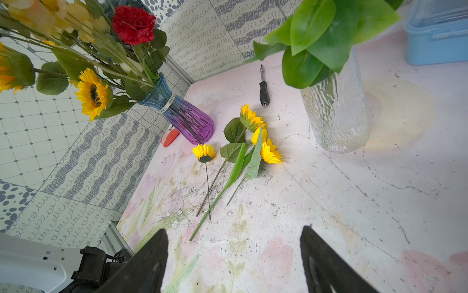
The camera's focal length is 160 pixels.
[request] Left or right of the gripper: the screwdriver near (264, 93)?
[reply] Right
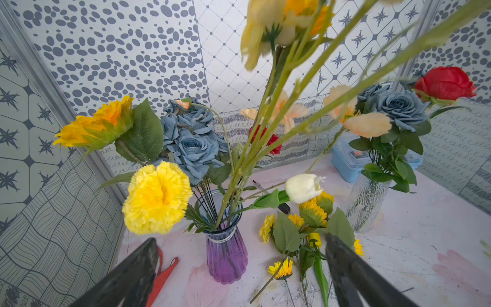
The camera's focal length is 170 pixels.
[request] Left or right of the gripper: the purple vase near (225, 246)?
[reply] Left
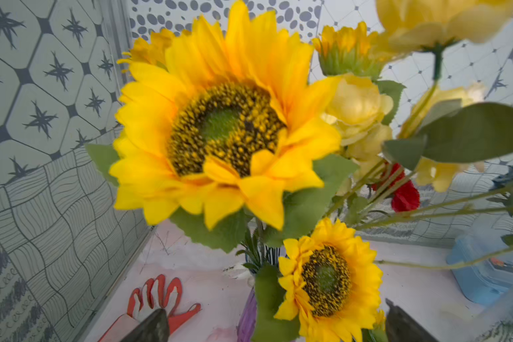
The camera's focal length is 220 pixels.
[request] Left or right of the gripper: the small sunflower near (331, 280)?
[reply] Right
